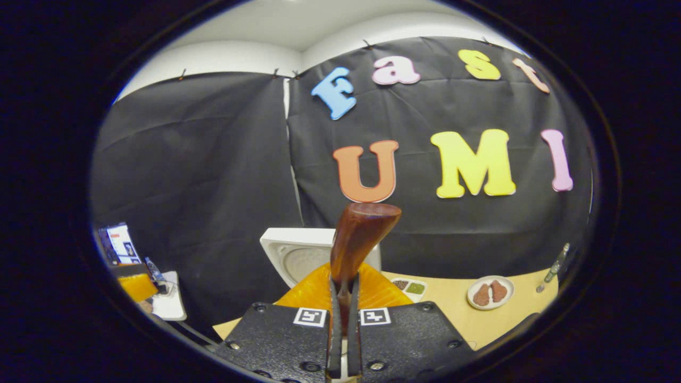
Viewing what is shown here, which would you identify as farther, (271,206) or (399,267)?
(271,206)

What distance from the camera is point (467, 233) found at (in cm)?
54.9

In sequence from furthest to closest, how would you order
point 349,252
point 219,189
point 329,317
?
point 219,189 > point 349,252 > point 329,317

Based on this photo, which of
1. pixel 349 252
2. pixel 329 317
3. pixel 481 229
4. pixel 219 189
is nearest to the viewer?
pixel 329 317

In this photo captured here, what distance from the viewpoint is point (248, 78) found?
2.495 ft

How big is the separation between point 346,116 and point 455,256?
0.91 meters

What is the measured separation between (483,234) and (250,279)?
1277mm

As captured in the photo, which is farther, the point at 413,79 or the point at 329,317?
the point at 413,79

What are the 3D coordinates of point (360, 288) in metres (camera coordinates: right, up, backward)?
(0.013, -0.070, -0.098)

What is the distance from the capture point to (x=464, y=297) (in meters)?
0.37

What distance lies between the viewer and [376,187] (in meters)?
0.76

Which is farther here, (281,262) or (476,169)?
(476,169)

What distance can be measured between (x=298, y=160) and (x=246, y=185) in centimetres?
35.3

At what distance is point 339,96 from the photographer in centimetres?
74.5

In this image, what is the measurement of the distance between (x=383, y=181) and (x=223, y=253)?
3.282 ft

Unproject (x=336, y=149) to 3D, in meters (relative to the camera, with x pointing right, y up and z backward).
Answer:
(-0.025, 0.253, -0.815)

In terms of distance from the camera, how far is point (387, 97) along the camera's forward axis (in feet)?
2.21

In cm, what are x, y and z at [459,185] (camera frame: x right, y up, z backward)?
(47.6, 4.4, -57.3)

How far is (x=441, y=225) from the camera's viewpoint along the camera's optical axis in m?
0.62

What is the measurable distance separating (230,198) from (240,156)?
28.6cm

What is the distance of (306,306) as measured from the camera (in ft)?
0.25

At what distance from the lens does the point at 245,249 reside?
858 mm

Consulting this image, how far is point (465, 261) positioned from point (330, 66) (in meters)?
1.35
